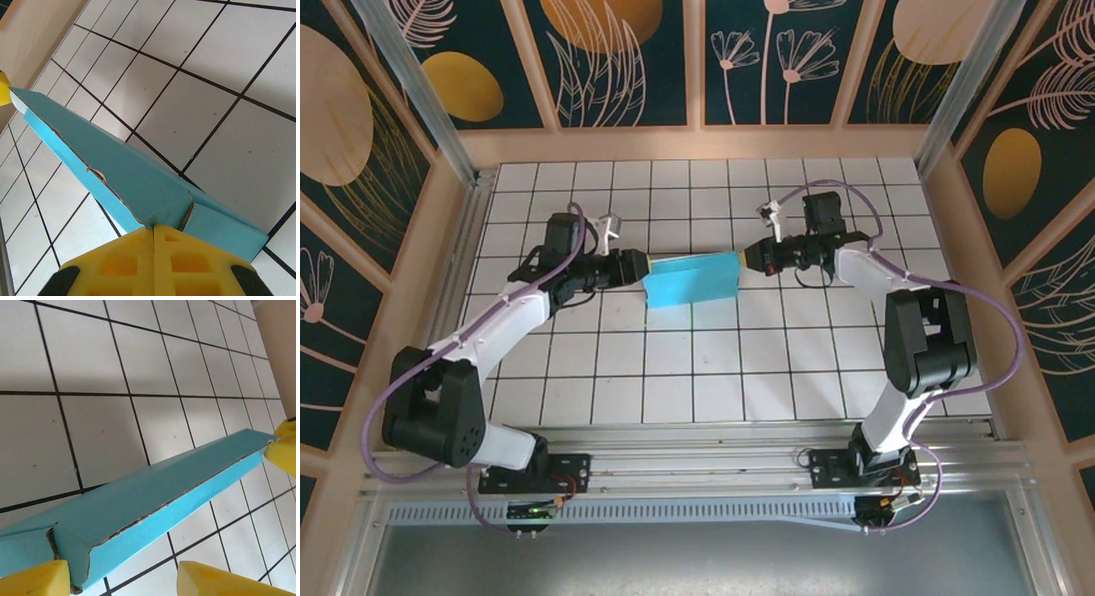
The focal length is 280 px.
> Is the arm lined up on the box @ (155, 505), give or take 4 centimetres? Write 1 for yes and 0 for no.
1
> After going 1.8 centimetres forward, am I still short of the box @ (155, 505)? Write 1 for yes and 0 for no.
1
